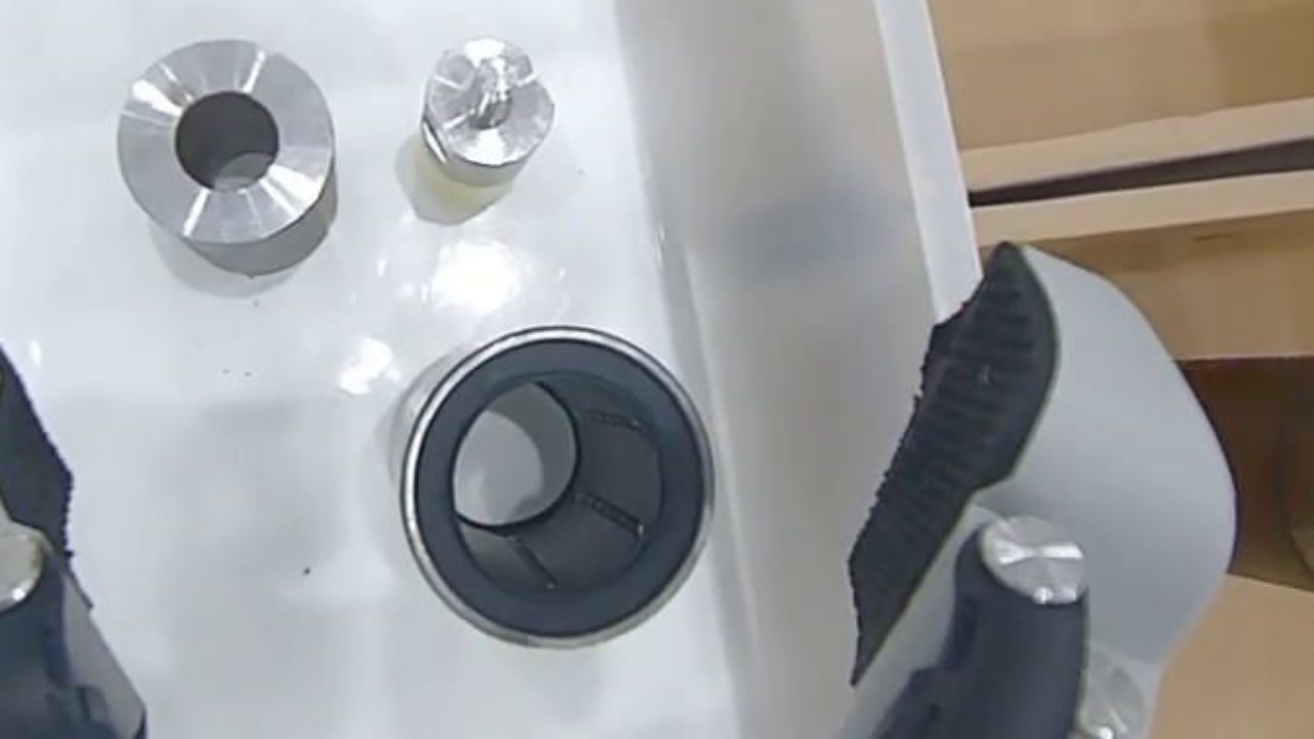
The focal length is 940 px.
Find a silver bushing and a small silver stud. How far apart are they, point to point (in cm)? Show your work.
Silver bushing: at (229, 159), depth ≈ 17.7 cm
Small silver stud: at (489, 102), depth ≈ 17.8 cm
Offset across the image ≈ 5.0 cm
Depth offset = 17.8 − 17.7 = 0.1 cm
Total distance = √(offset across the image² + depth offset²) = √(5.0² + 0.1²) = 5.0 cm
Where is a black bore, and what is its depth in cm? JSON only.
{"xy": [554, 485], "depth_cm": 21.9}
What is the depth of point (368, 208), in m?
0.22
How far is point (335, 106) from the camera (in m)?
0.22
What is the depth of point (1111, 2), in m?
0.26
